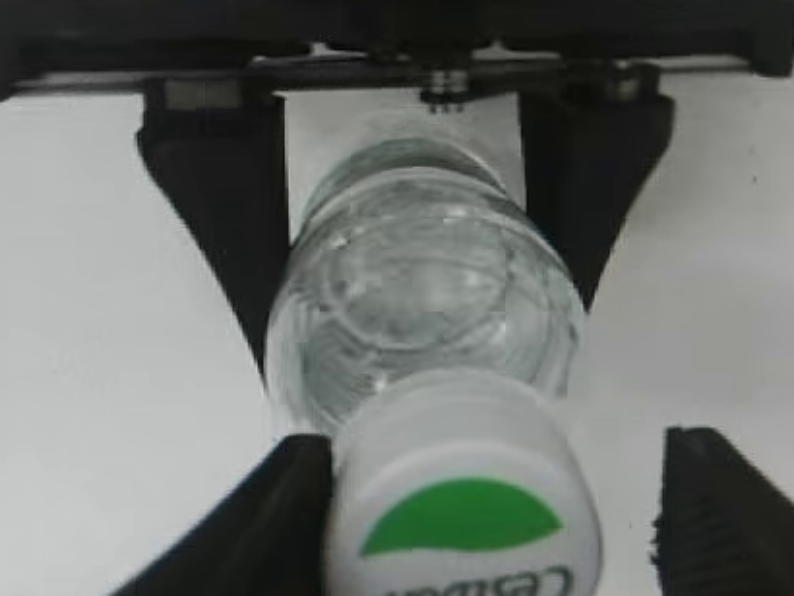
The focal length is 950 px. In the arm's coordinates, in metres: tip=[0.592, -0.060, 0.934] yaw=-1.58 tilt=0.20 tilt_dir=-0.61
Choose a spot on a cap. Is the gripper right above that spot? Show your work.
Cap: at (458, 523)
Where the gripper would land: (501, 506)
Offset right in the picture ≈ -0.006 m
Offset up in the picture ≈ 0.004 m
Picture right, in the arm's axes = (cos(yaw), sin(yaw)) = (cos(-1.58), sin(-1.58)) = (-0.009, -1.000)
Picture up, in the arm's axes = (-sin(yaw), cos(yaw)) = (1.000, -0.009)
Move = offset right * picture right + offset up * picture up = -0.006 * (-0.009, -1.000) + 0.004 * (1.000, -0.009) = (0.004, 0.006) m
Goal = tip + move = (0.592, -0.060) + (0.004, 0.006) = (0.596, -0.054) m
Length of the move = sqrt(0.004^2 + 0.006^2) = 0.007 m
Lined up (within 0.02 m)? 0.007 < 0.02, so yes
